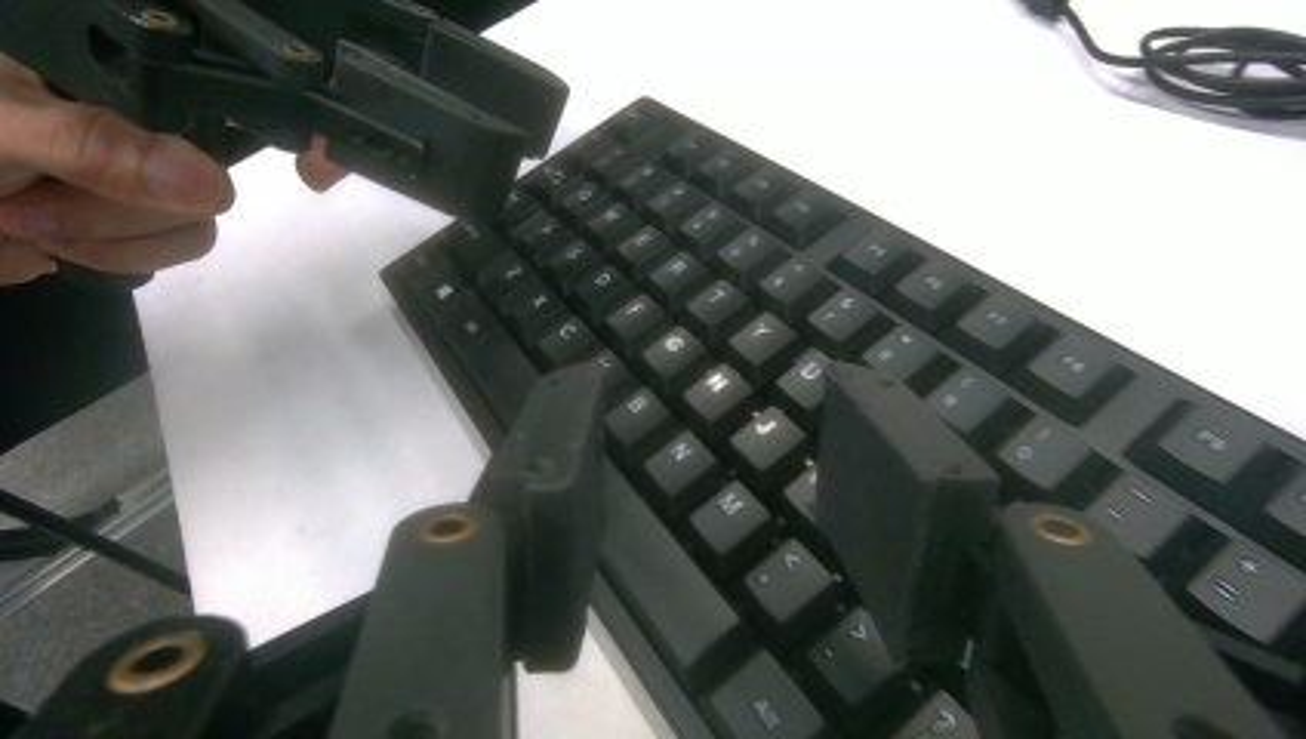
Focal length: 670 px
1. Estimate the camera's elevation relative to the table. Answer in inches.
6.1 in.
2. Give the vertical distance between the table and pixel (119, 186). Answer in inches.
3.6 in.
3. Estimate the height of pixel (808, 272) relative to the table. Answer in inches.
0.9 in.
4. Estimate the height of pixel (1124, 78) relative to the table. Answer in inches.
0.0 in.
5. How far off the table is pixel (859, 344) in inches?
0.8 in.
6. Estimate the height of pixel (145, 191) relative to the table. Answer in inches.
3.5 in.
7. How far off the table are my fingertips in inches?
2.5 in.
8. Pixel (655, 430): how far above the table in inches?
0.8 in.
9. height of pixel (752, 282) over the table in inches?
0.7 in.
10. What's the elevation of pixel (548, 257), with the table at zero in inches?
0.7 in.
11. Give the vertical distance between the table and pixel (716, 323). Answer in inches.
0.9 in.
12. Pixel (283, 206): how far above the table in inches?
0.0 in.
